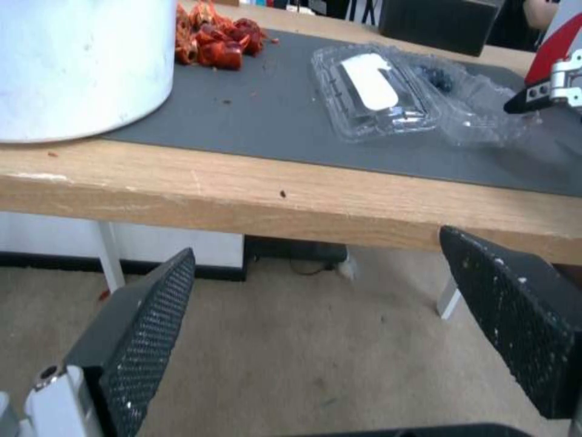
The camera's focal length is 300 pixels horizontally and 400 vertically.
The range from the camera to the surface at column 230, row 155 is 235 mm.
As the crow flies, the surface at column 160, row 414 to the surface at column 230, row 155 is 800 mm.
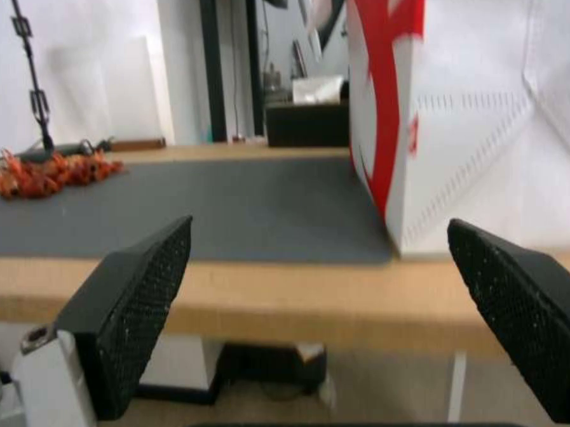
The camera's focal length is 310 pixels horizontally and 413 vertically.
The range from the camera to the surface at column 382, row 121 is 284 mm.
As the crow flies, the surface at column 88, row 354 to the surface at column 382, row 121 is 269 mm.
